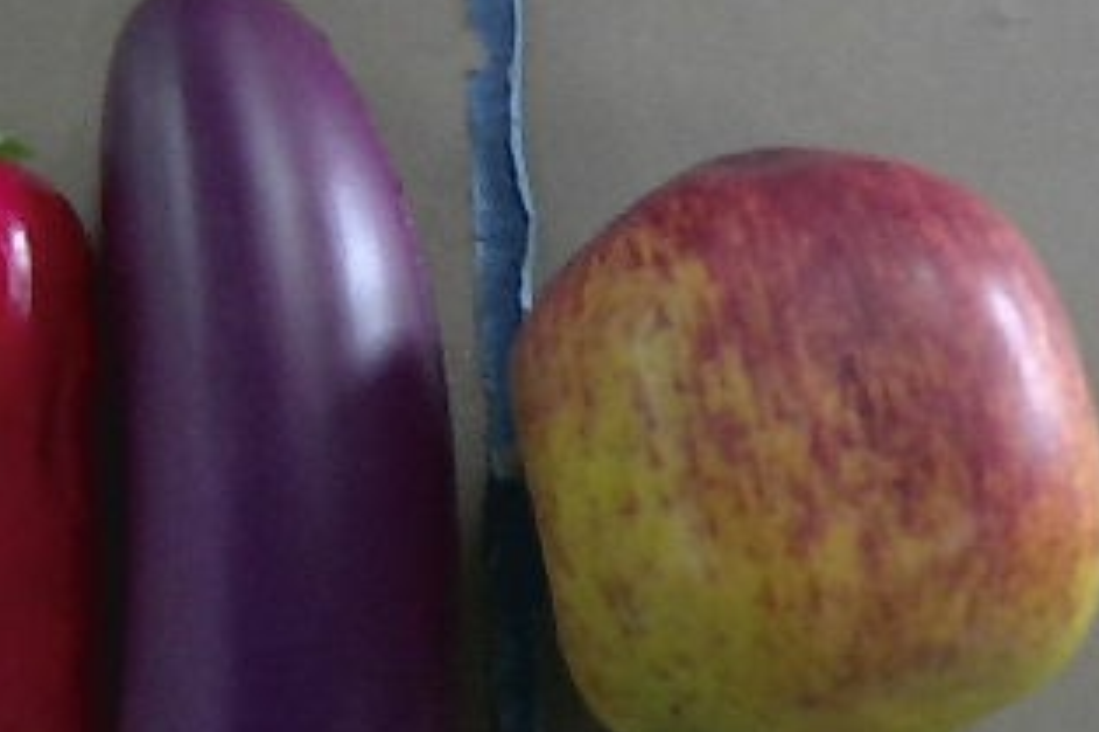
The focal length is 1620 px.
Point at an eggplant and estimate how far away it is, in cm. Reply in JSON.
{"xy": [271, 302], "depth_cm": 20.1}
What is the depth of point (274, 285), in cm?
20.1
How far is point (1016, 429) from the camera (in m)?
0.17
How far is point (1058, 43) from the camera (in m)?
0.26
